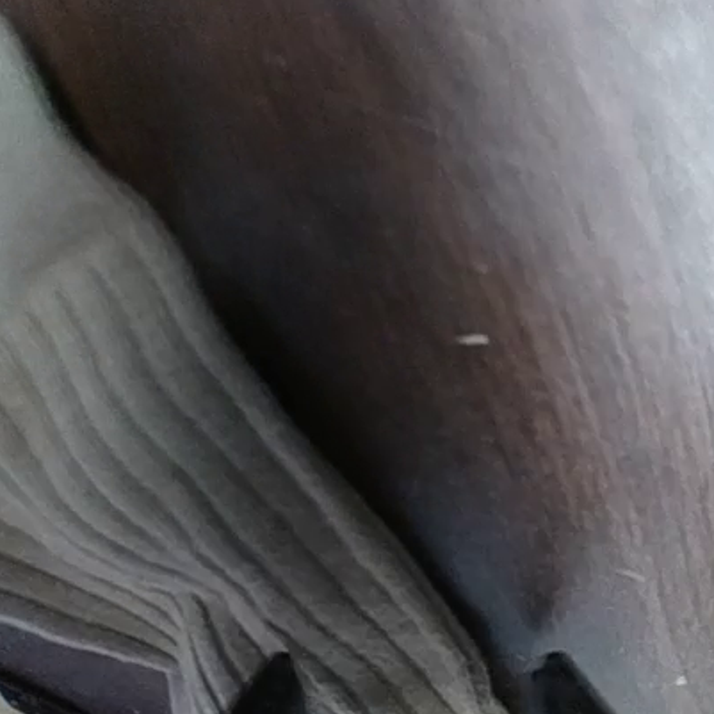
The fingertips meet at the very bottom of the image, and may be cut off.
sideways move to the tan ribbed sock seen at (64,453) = left: 5.0 cm
